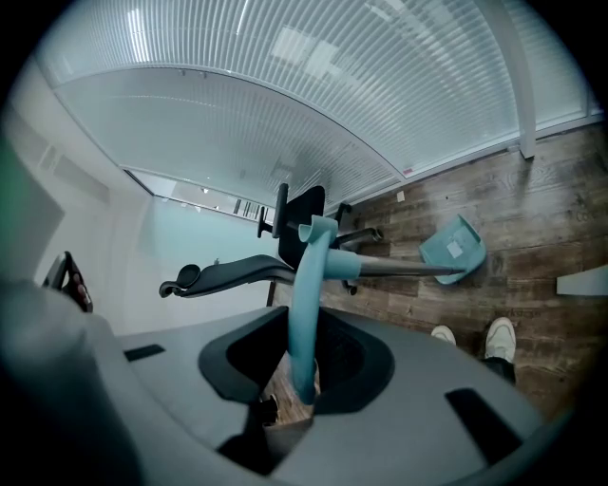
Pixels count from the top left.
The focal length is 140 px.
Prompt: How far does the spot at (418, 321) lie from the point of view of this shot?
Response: That's 18.5 inches.

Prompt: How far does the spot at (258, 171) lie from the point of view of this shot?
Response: That's 35.4 inches.

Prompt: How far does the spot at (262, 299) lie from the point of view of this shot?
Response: That's 82.0 inches.

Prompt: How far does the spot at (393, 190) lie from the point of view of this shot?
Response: That's 30.2 inches.

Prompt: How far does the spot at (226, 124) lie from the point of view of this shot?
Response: That's 21.4 inches.

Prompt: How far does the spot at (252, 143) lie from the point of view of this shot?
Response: That's 26.2 inches.

